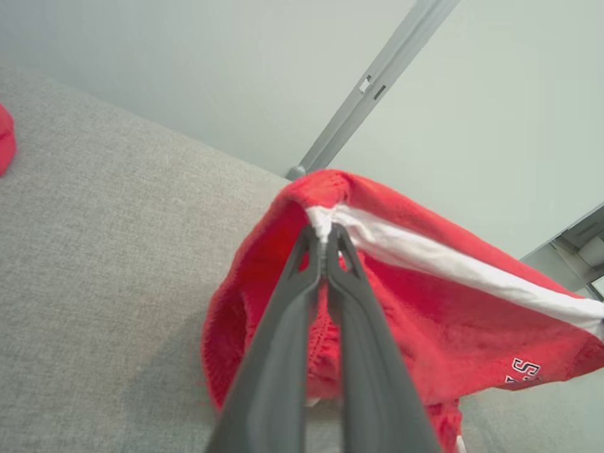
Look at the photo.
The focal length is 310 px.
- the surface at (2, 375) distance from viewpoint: 13.6 centimetres.
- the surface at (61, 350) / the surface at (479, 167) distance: 89.8 centimetres.
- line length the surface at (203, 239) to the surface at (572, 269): 486.1 centimetres.
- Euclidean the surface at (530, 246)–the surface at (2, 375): 135.4 centimetres.
